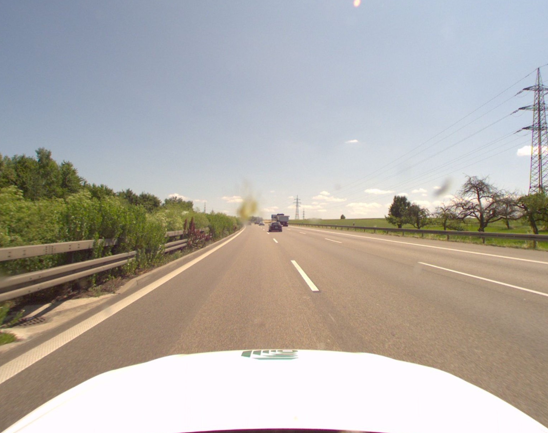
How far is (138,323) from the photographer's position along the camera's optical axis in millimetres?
5167

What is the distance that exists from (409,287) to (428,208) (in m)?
64.8

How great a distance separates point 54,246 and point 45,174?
51603 millimetres

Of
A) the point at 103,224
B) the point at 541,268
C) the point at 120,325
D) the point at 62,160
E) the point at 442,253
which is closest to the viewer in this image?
the point at 120,325

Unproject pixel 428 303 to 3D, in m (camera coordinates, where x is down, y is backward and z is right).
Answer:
(1.52, -6.13, 2.70)

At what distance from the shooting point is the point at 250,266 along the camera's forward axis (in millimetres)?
11912

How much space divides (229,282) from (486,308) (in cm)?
549

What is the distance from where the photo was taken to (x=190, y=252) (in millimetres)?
15787

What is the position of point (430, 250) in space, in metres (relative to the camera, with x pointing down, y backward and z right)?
(1.62, -16.82, 7.48)

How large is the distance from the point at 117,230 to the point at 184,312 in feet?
13.4

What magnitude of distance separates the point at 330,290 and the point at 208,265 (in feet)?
19.2

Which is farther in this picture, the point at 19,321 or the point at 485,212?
the point at 485,212

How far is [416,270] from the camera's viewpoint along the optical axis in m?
10.3

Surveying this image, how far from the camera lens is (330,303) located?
6.26 metres

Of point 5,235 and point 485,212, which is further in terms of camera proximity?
point 485,212

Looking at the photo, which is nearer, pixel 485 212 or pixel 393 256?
pixel 393 256

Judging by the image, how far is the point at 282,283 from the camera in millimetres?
8466

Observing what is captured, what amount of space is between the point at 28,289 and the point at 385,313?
5.61 m

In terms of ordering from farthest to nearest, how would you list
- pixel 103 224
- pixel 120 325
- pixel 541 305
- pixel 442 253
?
pixel 442 253
pixel 103 224
pixel 541 305
pixel 120 325

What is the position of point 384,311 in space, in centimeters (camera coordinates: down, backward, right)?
(153, -569, 180)

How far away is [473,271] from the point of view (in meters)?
9.87

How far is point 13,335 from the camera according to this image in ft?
14.7

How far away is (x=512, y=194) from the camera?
40752 mm
